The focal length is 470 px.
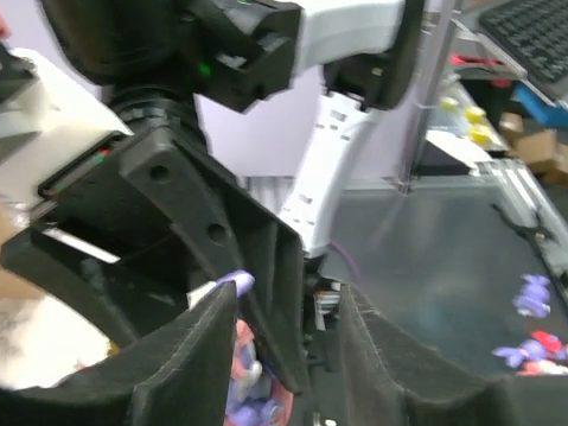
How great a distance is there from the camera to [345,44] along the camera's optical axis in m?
0.402

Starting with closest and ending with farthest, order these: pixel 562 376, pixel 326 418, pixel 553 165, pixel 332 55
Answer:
pixel 562 376 → pixel 332 55 → pixel 326 418 → pixel 553 165

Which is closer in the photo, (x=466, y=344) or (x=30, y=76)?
(x=30, y=76)

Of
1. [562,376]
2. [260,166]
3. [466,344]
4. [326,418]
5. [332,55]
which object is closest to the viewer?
[562,376]

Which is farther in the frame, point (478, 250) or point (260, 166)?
point (260, 166)

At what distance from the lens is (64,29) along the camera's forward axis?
0.223m

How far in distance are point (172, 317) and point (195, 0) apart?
0.168 metres

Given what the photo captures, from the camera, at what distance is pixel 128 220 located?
213 millimetres

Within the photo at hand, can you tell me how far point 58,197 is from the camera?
0.196 meters

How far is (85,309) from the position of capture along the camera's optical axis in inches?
8.25

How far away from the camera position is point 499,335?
673 mm

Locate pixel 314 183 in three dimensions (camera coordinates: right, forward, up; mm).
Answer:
(37, 547, 34)

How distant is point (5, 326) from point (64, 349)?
0.311 ft

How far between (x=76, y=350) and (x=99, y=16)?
53.3 cm

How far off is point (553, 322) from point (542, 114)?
2.282 m

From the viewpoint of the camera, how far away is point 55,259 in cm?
19.6

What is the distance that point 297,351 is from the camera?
211mm

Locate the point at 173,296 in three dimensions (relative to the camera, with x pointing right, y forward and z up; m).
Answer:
(-0.059, 0.250, -0.045)

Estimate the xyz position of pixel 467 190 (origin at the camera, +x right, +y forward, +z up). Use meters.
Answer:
(0.370, 0.918, 0.045)

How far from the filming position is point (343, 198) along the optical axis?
88.0 centimetres

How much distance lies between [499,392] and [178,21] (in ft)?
0.843

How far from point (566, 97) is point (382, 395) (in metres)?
0.602

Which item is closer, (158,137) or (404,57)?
(158,137)
